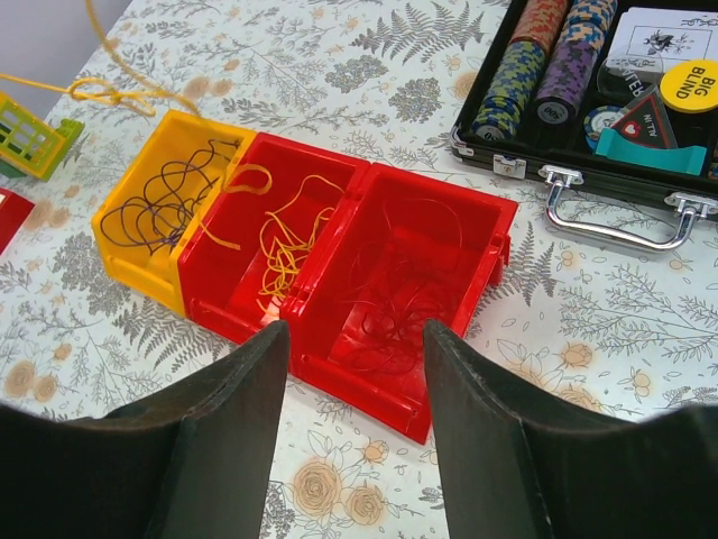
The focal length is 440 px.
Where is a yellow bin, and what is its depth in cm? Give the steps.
Pixel: (146, 268)
Opposite edges: (130, 287), (198, 118)
Size in the image = sqrt((198 - 130)^2 + (287 - 118)^2) = 182 px
Physical size: about 18.0 cm
Distance = focal length * physical size / size in the image = 440 * 18.0 / 182 = 43.5 cm
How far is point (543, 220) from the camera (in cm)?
38.3
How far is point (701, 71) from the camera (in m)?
0.362
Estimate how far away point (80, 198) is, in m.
0.558
